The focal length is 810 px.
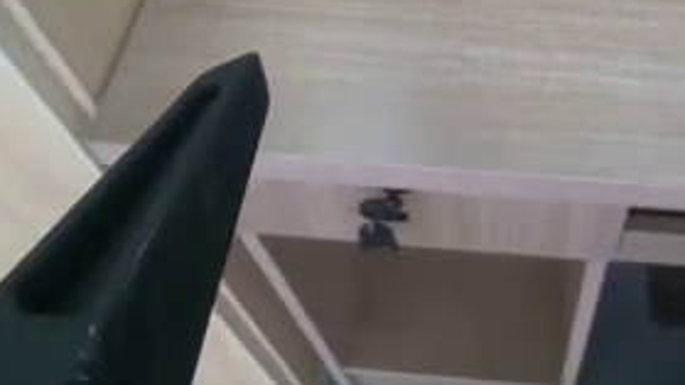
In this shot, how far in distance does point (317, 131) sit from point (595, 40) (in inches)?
6.54

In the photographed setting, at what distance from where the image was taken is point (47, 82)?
44.8 centimetres

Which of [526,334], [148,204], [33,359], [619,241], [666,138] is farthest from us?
[526,334]

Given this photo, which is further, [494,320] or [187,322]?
[494,320]

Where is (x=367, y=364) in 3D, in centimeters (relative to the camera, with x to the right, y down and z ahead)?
(2.8, 19.2, 95.8)

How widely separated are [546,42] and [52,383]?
41.6cm

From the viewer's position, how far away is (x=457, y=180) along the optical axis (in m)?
0.434

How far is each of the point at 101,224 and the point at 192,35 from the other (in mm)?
412

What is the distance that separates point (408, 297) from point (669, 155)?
598mm

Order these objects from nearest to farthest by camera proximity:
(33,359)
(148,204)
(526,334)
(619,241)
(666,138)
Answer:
1. (33,359)
2. (148,204)
3. (666,138)
4. (619,241)
5. (526,334)

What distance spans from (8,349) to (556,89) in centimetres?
39.4

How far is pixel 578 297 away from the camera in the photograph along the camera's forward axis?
26.20 inches

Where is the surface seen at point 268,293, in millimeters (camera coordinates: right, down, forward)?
(-66, 91, 792)

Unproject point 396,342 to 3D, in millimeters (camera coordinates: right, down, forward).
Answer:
(61, 170, 963)

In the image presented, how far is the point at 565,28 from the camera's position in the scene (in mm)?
461

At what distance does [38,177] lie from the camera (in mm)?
530

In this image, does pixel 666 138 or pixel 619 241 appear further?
pixel 619 241

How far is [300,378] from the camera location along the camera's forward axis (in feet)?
3.141

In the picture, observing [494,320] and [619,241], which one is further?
[494,320]

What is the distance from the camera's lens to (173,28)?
498 mm

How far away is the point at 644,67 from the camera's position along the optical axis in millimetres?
441

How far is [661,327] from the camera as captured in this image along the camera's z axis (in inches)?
40.32
